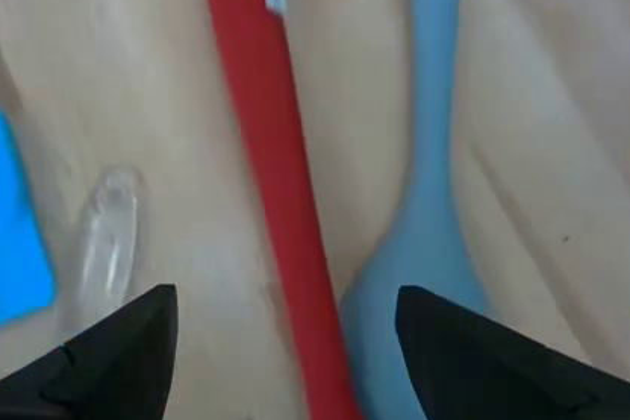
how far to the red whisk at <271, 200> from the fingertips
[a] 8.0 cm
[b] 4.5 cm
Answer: b
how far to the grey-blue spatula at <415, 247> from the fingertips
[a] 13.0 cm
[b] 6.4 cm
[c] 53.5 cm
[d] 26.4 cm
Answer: b
